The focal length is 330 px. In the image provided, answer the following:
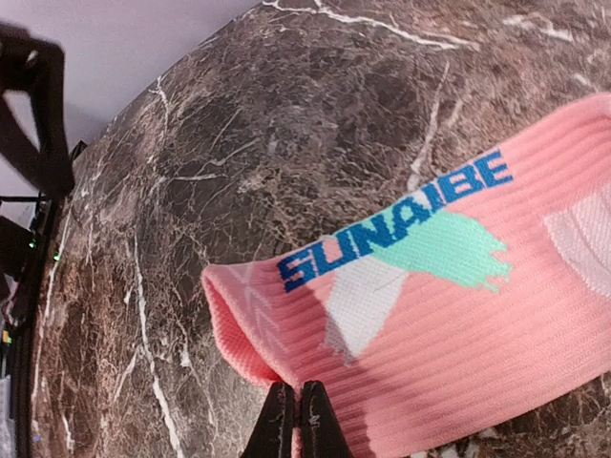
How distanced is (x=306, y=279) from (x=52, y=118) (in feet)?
0.403

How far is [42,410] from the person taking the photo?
0.609 feet

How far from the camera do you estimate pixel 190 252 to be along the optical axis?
6.78 inches

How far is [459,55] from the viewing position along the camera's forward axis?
5.67 inches

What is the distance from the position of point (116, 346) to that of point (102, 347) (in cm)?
1.8

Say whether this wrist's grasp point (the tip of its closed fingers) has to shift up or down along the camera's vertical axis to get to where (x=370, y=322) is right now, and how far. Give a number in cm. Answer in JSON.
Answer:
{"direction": "up", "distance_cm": 2.2}

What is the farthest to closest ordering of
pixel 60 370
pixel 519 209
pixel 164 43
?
1. pixel 164 43
2. pixel 60 370
3. pixel 519 209

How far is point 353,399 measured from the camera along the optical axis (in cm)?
9.2

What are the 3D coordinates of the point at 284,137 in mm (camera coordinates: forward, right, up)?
(178, -7, 51)

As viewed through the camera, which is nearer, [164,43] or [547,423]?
[547,423]

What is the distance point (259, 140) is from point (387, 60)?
90mm

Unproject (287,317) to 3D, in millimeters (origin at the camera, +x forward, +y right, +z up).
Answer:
(110, -3, -30)

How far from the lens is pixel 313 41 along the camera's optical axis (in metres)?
0.217

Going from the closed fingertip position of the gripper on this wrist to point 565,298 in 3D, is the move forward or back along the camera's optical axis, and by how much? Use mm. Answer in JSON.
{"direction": "back", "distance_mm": 22}

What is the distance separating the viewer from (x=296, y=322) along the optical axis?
109mm

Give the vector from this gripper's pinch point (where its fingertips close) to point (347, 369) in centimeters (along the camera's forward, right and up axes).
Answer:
(0.4, 1.6, 0.7)

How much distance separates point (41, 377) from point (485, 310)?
321 millimetres

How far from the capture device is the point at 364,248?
112mm

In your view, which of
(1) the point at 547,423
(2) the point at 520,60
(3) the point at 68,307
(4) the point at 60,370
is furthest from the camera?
(3) the point at 68,307

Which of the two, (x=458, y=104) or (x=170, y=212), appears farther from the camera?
(x=170, y=212)

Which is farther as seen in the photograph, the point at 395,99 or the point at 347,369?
the point at 395,99

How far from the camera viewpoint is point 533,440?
6.5cm

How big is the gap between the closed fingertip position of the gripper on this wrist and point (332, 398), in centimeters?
1.2

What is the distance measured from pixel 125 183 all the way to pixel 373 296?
0.241 m

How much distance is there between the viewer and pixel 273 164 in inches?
6.75

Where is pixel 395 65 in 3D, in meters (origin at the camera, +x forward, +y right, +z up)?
(0.163, 0.056, 0.093)

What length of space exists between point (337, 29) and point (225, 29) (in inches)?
7.50
